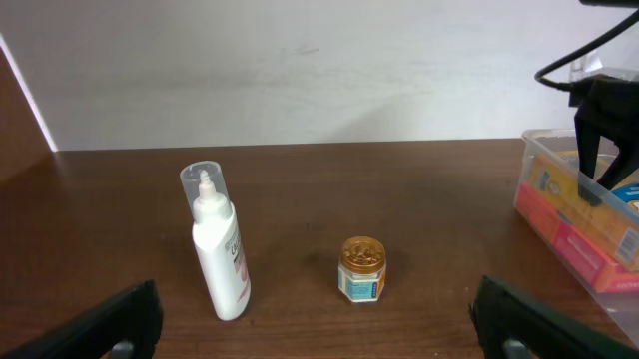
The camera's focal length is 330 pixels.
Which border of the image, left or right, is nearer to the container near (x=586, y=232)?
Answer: right
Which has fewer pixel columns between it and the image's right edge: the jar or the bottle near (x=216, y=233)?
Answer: the jar
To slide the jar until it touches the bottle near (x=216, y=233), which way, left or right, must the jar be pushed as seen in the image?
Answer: left
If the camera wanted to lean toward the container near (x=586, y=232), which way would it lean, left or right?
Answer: right
